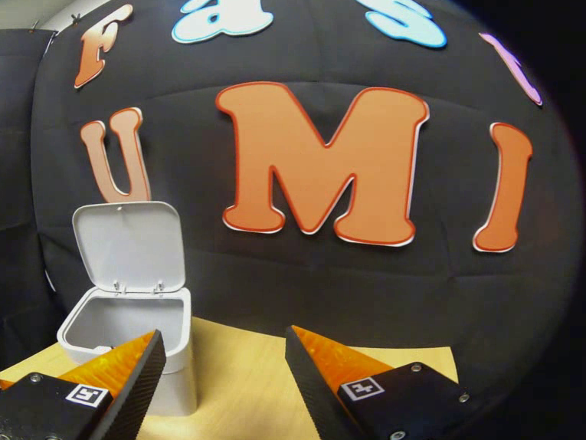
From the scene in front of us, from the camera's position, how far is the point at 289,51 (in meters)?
0.337

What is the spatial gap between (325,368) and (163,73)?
1.854 ft

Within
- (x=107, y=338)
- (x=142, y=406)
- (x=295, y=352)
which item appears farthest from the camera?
(x=107, y=338)

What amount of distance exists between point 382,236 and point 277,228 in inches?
7.48

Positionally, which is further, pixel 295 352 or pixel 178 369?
pixel 178 369

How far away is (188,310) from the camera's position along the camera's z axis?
1.120 ft

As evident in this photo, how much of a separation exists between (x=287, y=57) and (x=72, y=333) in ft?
2.024

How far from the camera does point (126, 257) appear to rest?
13.19 inches

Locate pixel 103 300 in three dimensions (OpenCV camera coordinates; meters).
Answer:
(-0.335, 0.171, 0.330)

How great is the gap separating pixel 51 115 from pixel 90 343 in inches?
31.06

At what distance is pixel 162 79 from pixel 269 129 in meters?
0.266

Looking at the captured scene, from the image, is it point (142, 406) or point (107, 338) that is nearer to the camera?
point (142, 406)

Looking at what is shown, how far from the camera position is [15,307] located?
369 millimetres

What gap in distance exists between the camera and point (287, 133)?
377 millimetres

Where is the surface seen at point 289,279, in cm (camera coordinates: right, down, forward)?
(-0.4, 13.4, 48.5)

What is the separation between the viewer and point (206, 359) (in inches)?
19.64

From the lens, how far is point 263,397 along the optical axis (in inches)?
16.22

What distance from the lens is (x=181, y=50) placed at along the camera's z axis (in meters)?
0.353

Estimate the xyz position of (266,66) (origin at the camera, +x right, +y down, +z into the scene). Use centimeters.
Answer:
(-1.9, -29.5, 34.7)

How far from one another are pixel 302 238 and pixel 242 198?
13.5 centimetres

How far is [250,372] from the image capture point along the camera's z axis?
48.4 cm

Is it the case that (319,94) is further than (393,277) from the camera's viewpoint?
No

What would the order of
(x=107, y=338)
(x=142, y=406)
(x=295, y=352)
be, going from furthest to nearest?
1. (x=107, y=338)
2. (x=295, y=352)
3. (x=142, y=406)
